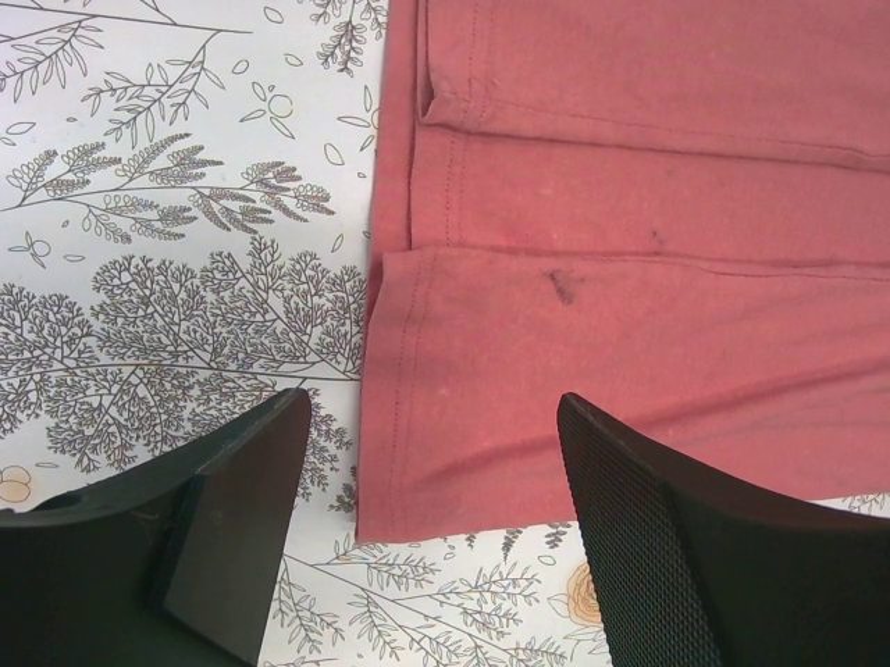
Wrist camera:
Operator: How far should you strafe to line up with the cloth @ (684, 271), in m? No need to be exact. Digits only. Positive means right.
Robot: 0.10
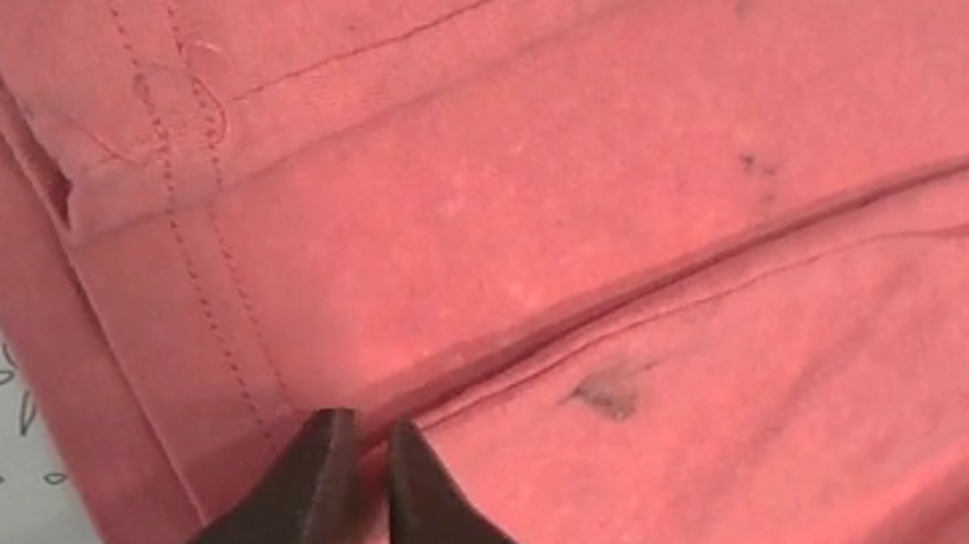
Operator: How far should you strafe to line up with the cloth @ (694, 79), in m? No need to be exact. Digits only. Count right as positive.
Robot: 0.05
